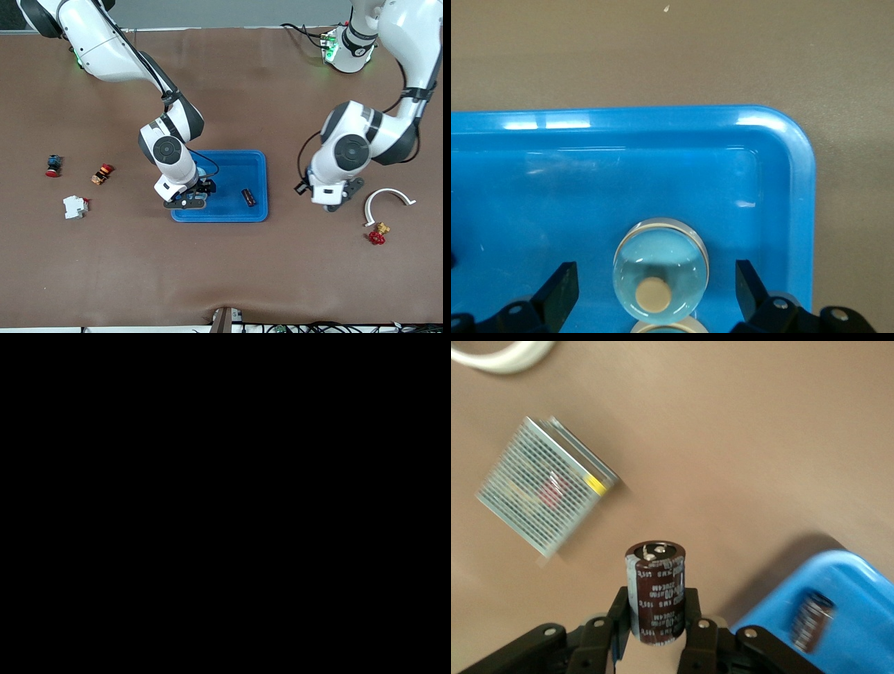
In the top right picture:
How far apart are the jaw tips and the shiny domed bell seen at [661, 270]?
13 millimetres
